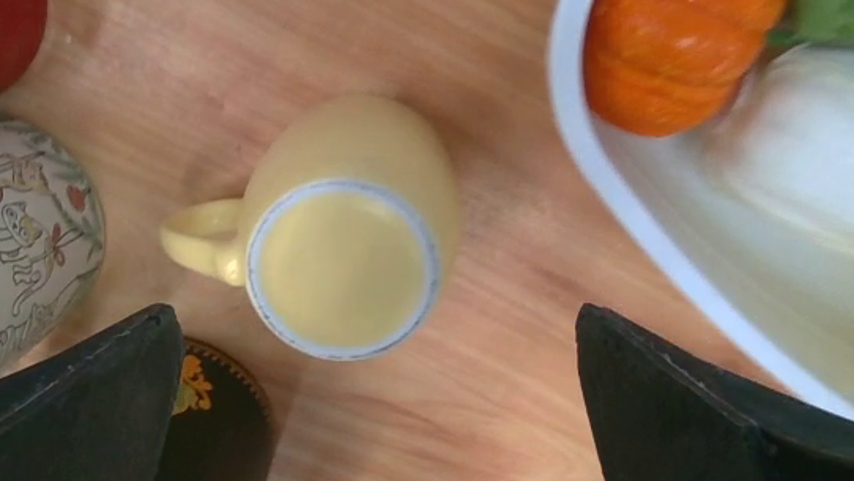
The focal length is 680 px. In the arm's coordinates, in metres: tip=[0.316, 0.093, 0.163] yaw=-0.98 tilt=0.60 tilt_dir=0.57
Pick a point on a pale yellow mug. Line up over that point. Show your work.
Pale yellow mug: pixel (336, 242)
Spot straight below the gripper: (361, 259)
Error right in the picture: about -0.007 m
Error up in the picture: about 0.005 m
Picture right, in the arm's axes = (cos(yaw), sin(yaw)) = (cos(-0.98), sin(-0.98)) = (0.557, -0.830)
Picture up, in the arm's axes = (-sin(yaw), cos(yaw)) = (0.830, 0.557)
Move = error right * picture right + error up * picture up = -0.007 * (0.557, -0.830) + 0.005 * (0.830, 0.557) = (0.000, 0.009) m
Goal = tip + move = (0.316, 0.093) + (0.000, 0.009) = (0.316, 0.102) m
Distance to move = sqrt(0.000^2 + 0.009^2) = 0.009 m
Lined up before moving (within 0.02 m)? 0.009 < 0.02, so yes
